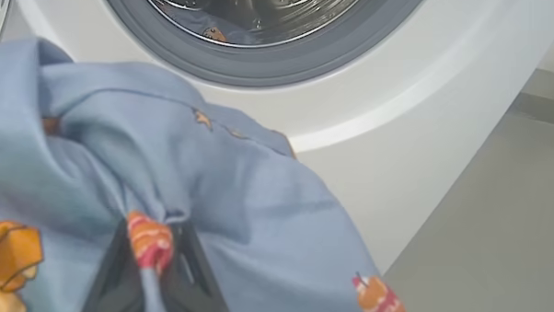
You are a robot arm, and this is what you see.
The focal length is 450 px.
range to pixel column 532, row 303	76 cm
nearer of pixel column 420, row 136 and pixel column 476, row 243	pixel column 420, row 136
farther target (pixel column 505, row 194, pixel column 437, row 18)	pixel column 505, row 194
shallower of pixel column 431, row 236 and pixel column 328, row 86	pixel column 328, row 86
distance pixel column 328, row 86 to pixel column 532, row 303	52 cm
